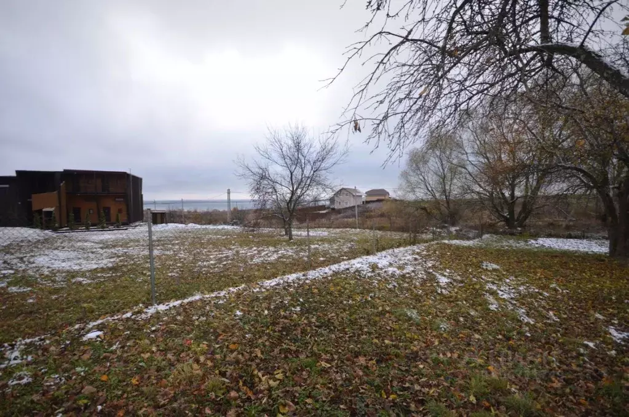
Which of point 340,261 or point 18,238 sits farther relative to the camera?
point 18,238

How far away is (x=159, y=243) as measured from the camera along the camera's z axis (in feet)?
43.9

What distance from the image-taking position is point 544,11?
3072 millimetres

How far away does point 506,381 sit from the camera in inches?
124

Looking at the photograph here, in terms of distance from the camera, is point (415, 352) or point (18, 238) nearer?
point (415, 352)

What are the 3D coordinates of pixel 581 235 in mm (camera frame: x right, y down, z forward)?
(16431, 1647, 16547)

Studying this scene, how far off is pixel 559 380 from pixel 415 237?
1008 cm

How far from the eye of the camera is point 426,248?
35.0 feet

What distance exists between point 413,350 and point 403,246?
25.4 ft

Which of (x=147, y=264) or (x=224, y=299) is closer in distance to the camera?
(x=224, y=299)

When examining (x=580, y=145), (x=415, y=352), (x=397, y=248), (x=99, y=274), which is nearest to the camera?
(x=415, y=352)

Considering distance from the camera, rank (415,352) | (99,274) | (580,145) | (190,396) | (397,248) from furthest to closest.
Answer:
(397,248), (99,274), (580,145), (415,352), (190,396)

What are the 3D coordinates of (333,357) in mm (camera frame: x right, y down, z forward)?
(255, 1986, 3594)

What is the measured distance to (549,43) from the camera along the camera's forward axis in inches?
121

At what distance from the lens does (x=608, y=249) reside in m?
12.3

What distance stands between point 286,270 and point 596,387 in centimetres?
622

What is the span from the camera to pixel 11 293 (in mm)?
5969

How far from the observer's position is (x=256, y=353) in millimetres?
3543

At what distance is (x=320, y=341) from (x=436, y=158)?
20543 millimetres

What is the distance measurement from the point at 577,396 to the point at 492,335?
1.39 m

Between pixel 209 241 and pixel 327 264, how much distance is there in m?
8.20

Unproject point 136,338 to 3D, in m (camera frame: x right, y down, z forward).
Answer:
(-2.53, 1.84, 3.81)

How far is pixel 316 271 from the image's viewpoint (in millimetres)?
6855
